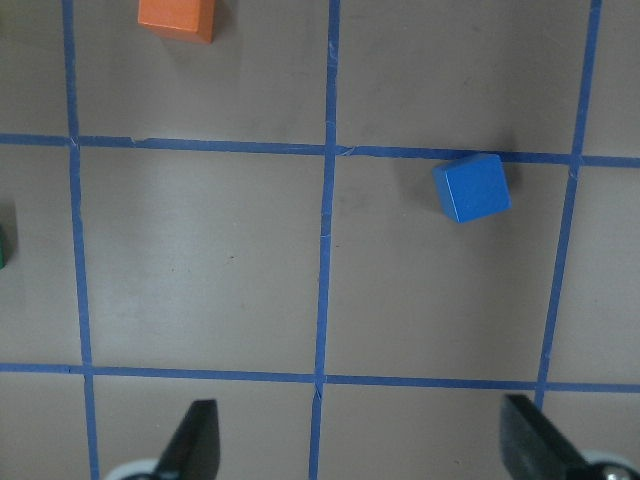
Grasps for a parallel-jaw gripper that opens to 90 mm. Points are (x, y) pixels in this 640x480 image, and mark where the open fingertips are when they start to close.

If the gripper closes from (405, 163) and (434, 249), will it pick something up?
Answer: No

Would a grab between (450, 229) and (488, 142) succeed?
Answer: Yes

